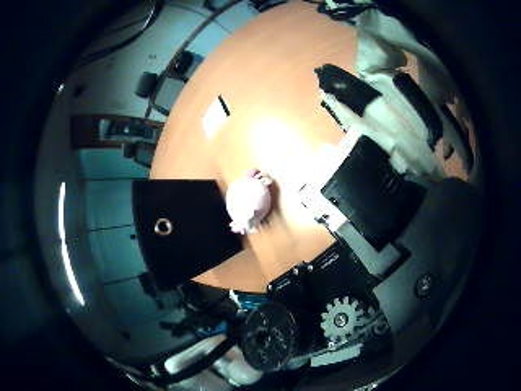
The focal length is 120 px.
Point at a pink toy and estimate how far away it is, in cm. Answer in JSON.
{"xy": [248, 197], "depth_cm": 26.2}
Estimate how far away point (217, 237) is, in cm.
33.6
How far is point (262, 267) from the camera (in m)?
0.352
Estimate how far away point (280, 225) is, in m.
0.313
